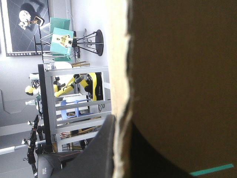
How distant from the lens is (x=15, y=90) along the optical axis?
14.188ft

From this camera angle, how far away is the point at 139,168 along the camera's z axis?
0.206 ft

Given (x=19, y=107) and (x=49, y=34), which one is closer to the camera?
(x=49, y=34)

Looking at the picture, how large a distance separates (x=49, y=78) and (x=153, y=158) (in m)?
1.777

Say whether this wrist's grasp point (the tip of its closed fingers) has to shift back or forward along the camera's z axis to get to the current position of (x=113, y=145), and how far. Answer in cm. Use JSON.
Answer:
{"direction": "back", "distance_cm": 3.9}

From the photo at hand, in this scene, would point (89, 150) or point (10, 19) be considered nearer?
point (89, 150)

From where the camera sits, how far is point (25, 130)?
436.7 centimetres

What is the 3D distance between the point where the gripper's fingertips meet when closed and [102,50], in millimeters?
3117

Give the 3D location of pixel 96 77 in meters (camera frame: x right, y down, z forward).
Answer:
(-0.362, -0.046, 3.283)

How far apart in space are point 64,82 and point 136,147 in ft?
11.076

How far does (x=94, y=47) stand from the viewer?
133.89 inches

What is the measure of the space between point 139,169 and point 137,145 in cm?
1.8

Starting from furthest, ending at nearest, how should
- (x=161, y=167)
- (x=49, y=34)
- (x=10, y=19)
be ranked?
(x=10, y=19) → (x=49, y=34) → (x=161, y=167)

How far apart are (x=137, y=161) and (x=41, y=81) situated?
168.8cm

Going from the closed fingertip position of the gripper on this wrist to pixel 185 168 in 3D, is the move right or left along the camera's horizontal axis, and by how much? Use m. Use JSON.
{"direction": "right", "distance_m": 0.042}

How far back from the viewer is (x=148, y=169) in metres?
0.062

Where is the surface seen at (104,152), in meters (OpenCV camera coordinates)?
(-0.005, 0.029, 0.075)

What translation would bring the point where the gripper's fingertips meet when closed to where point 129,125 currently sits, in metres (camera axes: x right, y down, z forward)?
(0.005, -0.007, -0.022)

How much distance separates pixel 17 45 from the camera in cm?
438.4

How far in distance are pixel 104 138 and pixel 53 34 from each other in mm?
3138

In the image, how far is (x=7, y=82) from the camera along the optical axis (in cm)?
427.9

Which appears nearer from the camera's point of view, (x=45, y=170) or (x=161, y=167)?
(x=161, y=167)

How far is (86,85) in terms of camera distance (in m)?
3.326

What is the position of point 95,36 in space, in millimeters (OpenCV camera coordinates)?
(-392, -794, 3327)

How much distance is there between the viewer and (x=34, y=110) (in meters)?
4.433

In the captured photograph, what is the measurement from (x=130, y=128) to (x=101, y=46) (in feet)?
10.327

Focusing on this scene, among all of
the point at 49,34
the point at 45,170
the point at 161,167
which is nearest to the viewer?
the point at 161,167
